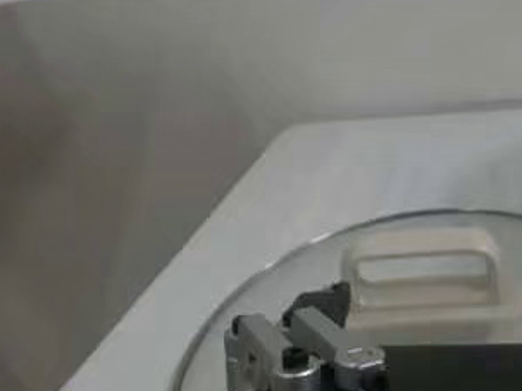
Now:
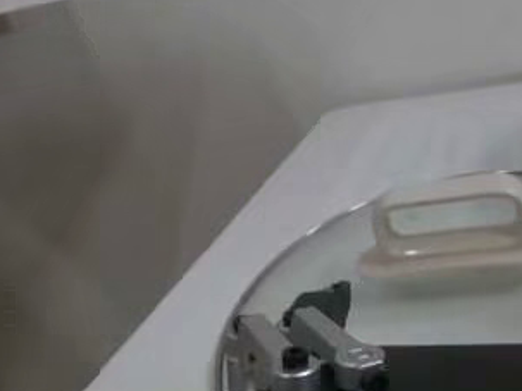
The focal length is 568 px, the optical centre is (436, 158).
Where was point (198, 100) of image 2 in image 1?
[151, 107]
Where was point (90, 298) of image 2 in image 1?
[18, 306]
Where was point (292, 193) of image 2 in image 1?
[250, 219]
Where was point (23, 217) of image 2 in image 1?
out of view
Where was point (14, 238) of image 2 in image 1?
out of view
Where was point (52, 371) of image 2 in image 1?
out of view
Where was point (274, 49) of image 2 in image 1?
[235, 60]
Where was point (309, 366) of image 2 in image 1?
on the gripper
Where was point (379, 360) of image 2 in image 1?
on the gripper
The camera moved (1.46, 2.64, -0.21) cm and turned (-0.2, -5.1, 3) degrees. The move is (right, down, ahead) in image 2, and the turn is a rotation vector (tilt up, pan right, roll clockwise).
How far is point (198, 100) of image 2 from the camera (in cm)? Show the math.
Match in image 1: (151, 107)
Lens distortion: small
Corrected for the turn = (151, 107) rotated by (0.2, 5.1, -3) degrees = (209, 120)
Parallax in y = 120 - 100 = 20 px
Pixels from centre = 120 - 158 = -38 px
Depth = (focal length × move down - pixels from centre × move ahead) / parallax = (568 × 2.64 - (-38) × (-0.21)) / 20 = (1499.52 - 7.98) / 20 = 1491.54 / 20 = 74.6 cm
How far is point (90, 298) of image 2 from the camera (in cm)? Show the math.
Match in image 1: (18, 306)
Lens distortion: too large to triangulate
Depth ≈ 92.5 cm
